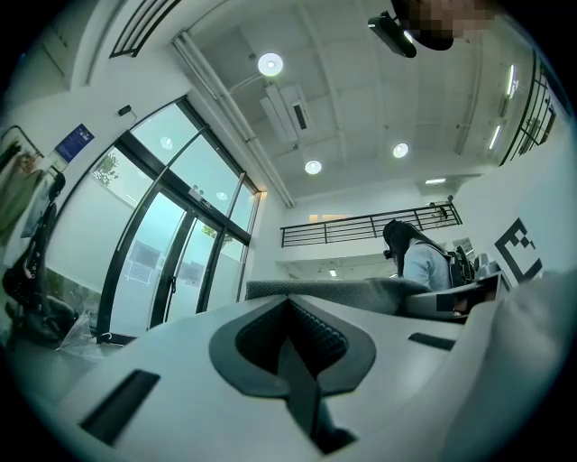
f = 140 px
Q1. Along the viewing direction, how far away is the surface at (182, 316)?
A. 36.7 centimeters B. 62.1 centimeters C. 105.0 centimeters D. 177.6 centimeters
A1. D. 177.6 centimeters

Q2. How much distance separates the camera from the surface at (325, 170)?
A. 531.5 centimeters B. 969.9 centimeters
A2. A. 531.5 centimeters

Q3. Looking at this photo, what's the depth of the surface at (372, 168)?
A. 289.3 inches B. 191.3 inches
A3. B. 191.3 inches

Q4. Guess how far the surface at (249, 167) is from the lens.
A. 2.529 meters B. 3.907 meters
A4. B. 3.907 meters

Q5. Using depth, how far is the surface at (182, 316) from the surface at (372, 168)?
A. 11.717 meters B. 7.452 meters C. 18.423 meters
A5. B. 7.452 meters

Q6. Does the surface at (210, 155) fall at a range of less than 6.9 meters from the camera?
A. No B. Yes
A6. B. Yes

